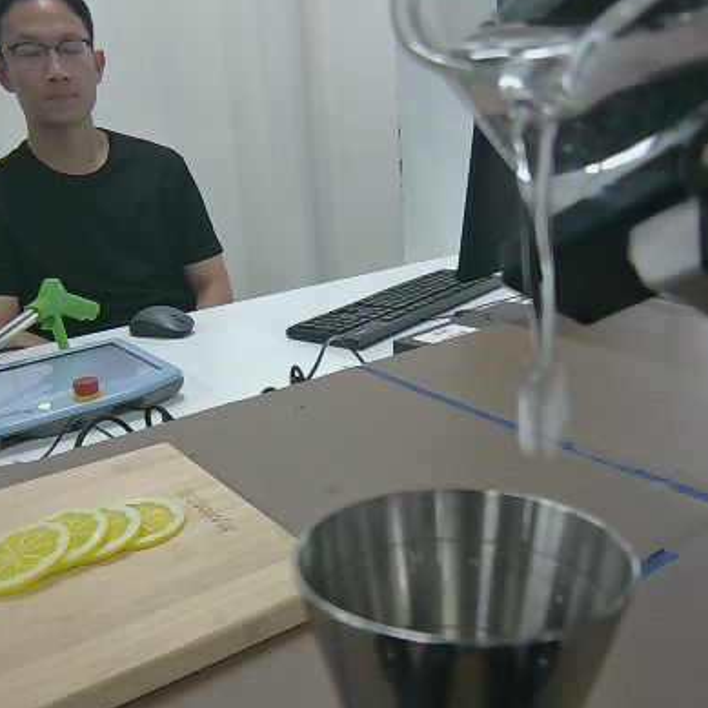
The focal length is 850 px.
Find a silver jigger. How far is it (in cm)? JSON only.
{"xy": [466, 608], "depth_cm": 17.3}
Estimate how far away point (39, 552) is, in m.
0.466
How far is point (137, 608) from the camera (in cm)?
42.8
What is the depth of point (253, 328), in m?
1.345
